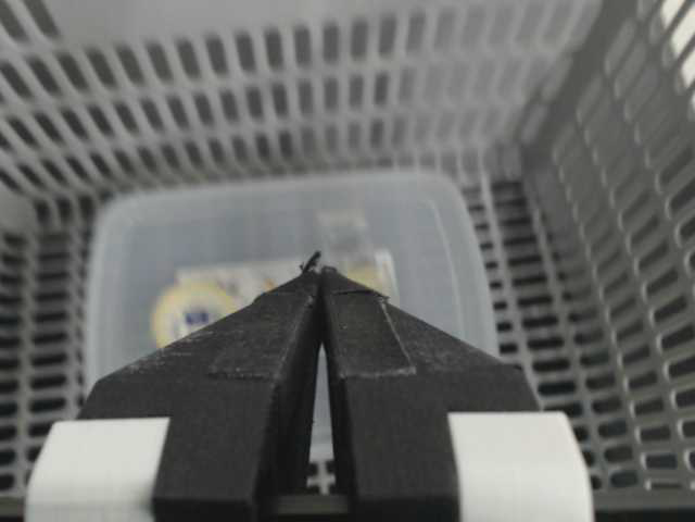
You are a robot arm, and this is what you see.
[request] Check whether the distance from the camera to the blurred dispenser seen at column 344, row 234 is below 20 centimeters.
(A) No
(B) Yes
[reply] A
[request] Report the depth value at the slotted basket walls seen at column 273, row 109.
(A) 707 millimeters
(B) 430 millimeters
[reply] B
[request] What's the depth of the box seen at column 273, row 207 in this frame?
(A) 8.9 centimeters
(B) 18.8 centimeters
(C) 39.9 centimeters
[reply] C
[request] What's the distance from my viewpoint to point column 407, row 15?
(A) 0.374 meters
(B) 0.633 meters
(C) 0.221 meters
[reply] A
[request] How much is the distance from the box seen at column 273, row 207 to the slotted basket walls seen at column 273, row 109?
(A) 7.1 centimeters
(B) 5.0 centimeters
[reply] A
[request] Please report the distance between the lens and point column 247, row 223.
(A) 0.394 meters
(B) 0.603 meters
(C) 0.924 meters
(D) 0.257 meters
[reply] A
